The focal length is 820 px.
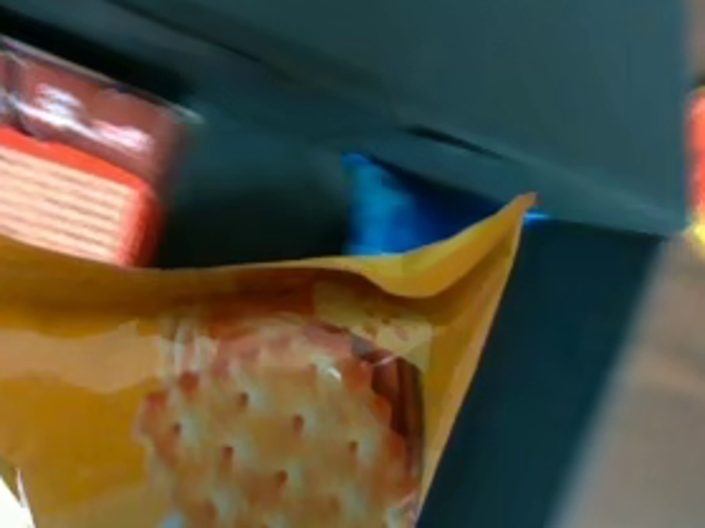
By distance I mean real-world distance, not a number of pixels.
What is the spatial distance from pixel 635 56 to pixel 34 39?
154 mm

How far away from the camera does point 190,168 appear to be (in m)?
0.245

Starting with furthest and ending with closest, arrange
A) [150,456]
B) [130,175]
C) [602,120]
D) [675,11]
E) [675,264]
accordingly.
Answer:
1. [675,264]
2. [675,11]
3. [602,120]
4. [130,175]
5. [150,456]

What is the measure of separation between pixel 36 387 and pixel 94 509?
0.45 inches

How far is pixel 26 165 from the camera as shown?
0.184 metres

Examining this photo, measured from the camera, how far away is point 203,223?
24.9 cm

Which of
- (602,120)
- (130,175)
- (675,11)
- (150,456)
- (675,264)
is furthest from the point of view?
(675,264)

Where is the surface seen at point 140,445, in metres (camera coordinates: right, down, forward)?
(-0.018, 0.015, 0.066)

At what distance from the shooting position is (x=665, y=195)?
21.8 cm

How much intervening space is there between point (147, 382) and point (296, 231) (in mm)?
196

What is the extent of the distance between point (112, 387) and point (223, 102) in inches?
6.78

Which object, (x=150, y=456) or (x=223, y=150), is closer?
(x=150, y=456)

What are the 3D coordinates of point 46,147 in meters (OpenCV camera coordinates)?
(-0.072, -0.028, 0.186)

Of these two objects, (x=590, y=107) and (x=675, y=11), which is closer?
(x=590, y=107)

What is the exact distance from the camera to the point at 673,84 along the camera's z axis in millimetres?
231

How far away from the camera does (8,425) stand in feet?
0.215

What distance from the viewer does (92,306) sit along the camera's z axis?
0.229 feet

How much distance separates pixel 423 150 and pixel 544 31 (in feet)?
0.136

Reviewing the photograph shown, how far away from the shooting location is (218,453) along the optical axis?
0.067 m

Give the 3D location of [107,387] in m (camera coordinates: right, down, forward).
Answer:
(-0.020, 0.010, 0.066)

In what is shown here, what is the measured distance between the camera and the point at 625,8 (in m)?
0.231

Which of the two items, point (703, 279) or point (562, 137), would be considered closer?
point (562, 137)

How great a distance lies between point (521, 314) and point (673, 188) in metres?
0.056
